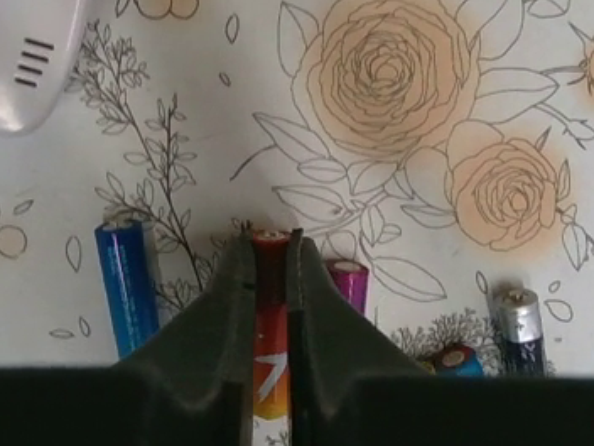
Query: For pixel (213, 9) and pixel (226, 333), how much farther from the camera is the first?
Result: 5 cm
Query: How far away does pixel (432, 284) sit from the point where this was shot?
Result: 16 cm
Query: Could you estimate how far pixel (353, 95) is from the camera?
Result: 15 cm
